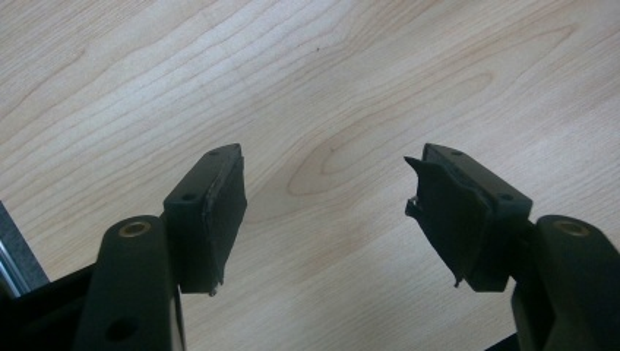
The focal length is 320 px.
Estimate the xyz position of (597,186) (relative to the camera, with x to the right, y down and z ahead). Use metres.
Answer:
(0.153, 0.006, 0.168)

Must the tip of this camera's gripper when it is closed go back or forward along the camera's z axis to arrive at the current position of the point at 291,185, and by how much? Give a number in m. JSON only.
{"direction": "forward", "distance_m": 0.068}

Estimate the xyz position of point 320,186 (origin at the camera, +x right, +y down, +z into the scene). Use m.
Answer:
(0.006, 0.006, 0.174)

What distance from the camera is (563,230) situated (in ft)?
0.228

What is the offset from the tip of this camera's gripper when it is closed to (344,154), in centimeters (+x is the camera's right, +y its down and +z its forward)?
(1.4, -0.7, 6.6)

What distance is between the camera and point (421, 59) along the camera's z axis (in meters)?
0.171

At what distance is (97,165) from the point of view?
18.0 centimetres

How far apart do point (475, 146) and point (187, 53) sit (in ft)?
0.546

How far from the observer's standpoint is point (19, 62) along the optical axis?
0.595 ft

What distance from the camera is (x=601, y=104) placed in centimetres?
16.7

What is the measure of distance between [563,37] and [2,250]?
335mm

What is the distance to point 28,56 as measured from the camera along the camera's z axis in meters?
0.181

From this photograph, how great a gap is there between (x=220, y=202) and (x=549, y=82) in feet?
0.596

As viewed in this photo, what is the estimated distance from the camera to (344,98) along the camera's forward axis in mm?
173

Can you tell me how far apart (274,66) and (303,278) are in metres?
0.118

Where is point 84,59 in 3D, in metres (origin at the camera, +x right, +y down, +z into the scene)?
(-0.129, -0.067, 0.179)

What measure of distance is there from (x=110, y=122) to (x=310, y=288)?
14.7 cm

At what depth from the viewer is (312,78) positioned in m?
0.174

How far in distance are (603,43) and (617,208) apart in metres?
0.088

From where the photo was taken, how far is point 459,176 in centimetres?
9.0

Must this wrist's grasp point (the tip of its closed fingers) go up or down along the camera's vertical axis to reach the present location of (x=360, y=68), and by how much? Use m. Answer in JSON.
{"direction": "up", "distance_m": 0.054}

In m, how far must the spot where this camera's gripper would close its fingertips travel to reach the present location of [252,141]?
0.079
